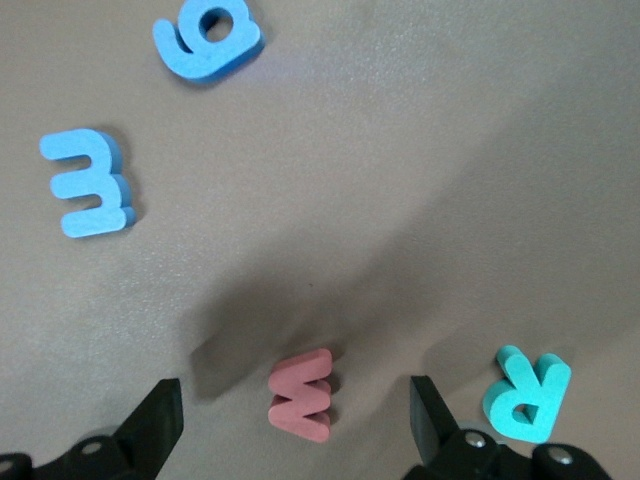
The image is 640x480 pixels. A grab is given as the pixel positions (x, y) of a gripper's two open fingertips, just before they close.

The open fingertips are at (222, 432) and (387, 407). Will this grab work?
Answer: Yes

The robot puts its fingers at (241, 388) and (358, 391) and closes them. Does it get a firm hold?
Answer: Yes

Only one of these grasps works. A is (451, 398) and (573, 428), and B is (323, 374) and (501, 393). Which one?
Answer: A

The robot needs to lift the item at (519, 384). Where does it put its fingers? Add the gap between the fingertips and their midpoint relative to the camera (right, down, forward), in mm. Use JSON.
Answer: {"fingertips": [[461, 379], [578, 402]], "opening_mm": 48, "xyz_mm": [78, 59, 151]}

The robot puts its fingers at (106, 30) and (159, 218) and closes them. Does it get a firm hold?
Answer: No

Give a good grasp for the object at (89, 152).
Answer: [[31, 191], [156, 173]]

